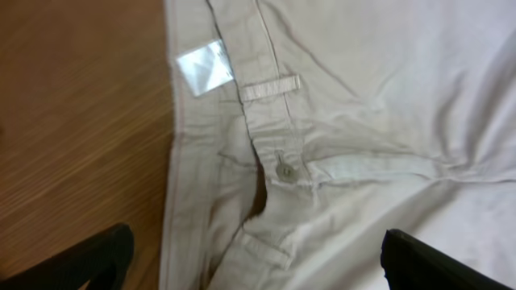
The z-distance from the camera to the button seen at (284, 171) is 252 mm.
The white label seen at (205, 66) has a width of 44 mm.
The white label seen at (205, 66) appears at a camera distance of 240 mm.
